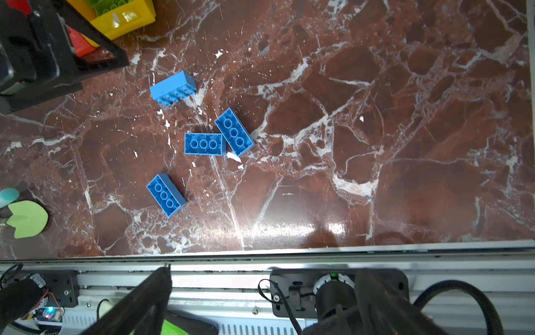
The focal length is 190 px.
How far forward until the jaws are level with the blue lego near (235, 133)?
22.7 cm

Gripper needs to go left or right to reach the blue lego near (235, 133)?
Left

